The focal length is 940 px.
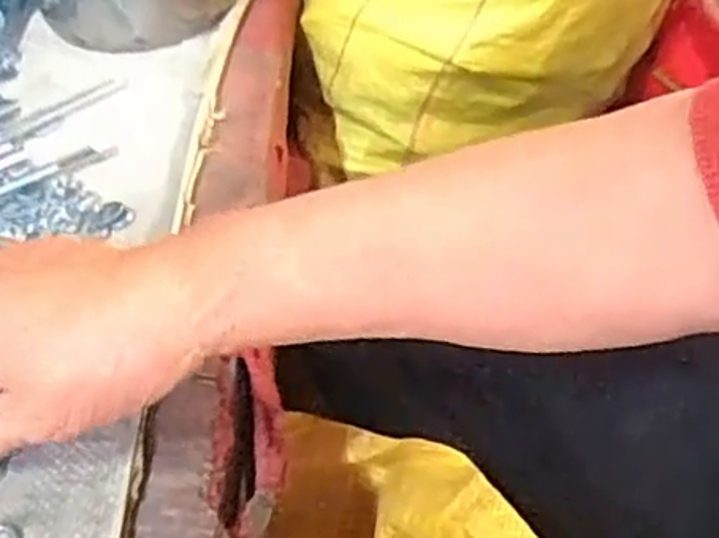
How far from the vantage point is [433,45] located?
0.570m

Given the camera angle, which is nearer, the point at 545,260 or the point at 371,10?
the point at 545,260

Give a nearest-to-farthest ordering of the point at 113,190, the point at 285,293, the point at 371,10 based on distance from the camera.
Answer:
1. the point at 285,293
2. the point at 113,190
3. the point at 371,10

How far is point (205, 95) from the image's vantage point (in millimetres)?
513

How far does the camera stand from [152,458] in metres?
0.368

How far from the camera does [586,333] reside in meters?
0.348

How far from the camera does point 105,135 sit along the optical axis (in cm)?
49.8

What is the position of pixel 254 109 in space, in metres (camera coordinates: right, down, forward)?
(-0.058, -0.089, 0.522)

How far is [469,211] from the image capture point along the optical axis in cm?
33.5

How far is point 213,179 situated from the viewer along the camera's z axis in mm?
471

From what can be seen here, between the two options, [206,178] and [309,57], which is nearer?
[206,178]

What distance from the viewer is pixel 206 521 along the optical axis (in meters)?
0.350

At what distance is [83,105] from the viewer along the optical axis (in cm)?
52.0

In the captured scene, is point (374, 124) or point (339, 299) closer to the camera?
point (339, 299)

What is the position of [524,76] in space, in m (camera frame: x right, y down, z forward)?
(0.103, -0.120, 0.577)

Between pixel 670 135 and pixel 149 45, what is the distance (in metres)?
0.330

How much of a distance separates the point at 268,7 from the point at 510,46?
16.0 centimetres

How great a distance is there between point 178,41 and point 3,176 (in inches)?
5.63

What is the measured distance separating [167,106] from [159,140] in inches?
1.09

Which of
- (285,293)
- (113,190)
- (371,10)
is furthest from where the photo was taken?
(371,10)

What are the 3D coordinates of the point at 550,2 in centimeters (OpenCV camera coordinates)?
(11.1, -15.6, 53.8)

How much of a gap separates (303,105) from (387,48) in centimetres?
7.3

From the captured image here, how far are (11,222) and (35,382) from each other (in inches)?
6.21
